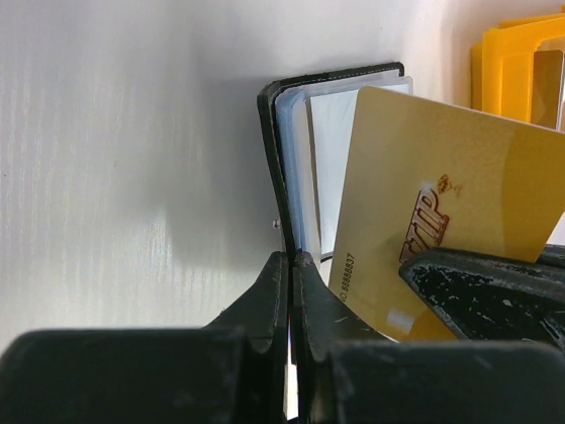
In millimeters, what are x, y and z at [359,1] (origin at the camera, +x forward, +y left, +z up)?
(199, -39, 107)

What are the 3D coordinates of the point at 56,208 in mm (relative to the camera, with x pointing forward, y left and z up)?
(146, 83, 1)

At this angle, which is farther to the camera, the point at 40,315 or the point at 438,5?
the point at 438,5

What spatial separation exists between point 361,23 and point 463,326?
6.31 inches

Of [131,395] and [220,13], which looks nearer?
[131,395]

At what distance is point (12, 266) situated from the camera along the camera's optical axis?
14.3 centimetres

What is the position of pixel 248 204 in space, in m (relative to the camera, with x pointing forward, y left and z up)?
(0.191, 0.016, 0.003)

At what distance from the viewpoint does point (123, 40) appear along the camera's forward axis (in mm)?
144

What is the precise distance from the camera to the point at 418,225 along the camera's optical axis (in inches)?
4.65

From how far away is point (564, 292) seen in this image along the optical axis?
9.0 centimetres

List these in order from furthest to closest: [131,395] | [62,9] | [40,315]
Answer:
1. [40,315]
2. [62,9]
3. [131,395]

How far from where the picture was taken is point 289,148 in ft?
0.413

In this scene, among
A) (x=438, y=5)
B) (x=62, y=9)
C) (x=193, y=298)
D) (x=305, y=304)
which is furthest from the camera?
(x=438, y=5)

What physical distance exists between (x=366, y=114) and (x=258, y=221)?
0.303 feet

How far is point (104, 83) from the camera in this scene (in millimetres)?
144

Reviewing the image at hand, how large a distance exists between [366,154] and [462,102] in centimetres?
18.4

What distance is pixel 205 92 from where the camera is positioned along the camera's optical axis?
16.6 centimetres

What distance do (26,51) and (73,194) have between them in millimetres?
50

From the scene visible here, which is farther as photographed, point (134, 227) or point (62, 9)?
point (134, 227)

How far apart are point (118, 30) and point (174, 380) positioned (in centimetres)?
14.5

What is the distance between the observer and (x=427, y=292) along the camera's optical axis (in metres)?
0.112

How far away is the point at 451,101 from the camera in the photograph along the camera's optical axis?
0.262m

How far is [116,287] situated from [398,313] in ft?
0.373
